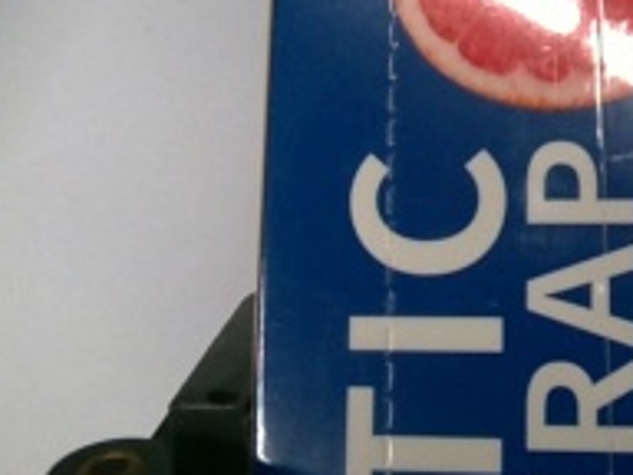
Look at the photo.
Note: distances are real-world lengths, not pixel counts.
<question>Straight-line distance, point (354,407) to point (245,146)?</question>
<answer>Roughly 13.7 centimeters.</answer>
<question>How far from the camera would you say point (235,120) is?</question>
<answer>Roughly 20.1 centimeters.</answer>
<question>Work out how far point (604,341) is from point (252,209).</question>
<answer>Roughly 13.8 centimeters.</answer>
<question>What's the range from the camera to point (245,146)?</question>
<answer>Roughly 19.9 centimeters.</answer>
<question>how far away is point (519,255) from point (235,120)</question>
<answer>Roughly 14.3 centimeters.</answer>
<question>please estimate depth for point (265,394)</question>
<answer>Roughly 7.3 centimeters.</answer>
